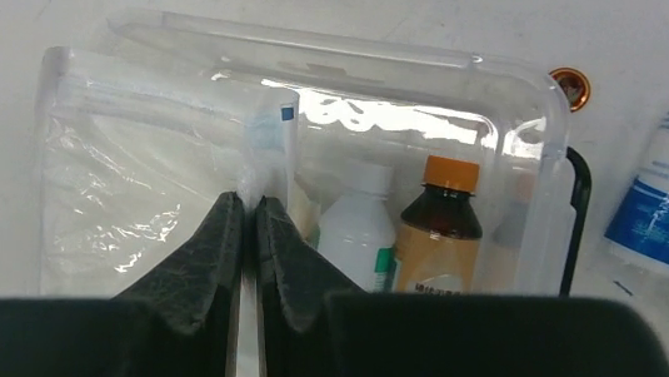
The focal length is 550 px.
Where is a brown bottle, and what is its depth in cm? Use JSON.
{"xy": [437, 241], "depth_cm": 28.6}
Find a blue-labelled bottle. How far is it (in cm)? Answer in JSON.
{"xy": [654, 222], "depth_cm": 27.3}
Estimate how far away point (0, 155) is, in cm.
43.0
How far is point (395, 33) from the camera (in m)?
0.34
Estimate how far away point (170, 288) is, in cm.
8.2
